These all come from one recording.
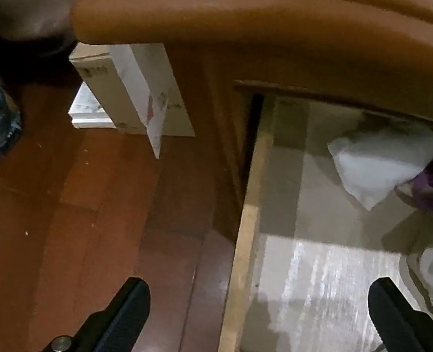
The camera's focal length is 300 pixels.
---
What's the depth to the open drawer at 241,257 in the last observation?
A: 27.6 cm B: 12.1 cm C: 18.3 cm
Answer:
C
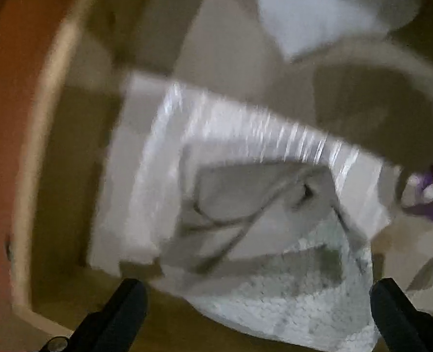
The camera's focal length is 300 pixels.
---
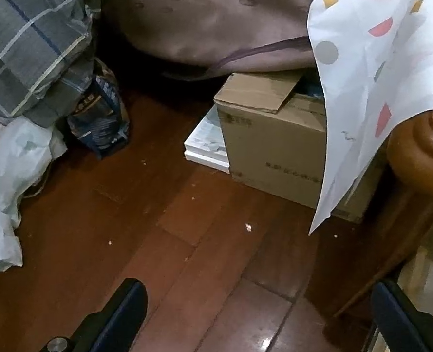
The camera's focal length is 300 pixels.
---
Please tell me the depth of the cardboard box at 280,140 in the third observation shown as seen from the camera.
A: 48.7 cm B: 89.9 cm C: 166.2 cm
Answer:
A
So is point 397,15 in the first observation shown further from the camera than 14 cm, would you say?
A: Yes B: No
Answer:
B
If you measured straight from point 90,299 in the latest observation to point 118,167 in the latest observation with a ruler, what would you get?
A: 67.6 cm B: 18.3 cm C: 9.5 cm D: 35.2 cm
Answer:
D
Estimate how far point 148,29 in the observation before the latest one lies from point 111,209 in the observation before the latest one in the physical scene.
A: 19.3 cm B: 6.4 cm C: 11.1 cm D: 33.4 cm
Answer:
C
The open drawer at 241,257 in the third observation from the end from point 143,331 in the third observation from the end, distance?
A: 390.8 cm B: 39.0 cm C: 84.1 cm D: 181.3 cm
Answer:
B
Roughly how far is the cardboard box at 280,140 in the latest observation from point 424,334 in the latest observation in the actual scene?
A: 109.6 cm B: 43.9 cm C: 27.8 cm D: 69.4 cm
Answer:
B
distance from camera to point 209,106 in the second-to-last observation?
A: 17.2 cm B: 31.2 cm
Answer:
A
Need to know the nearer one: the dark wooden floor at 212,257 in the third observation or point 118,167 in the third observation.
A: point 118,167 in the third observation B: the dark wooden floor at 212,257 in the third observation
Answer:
B
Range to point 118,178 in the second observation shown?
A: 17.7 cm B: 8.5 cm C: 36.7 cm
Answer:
A
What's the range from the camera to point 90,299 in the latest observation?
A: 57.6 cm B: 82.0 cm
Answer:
A
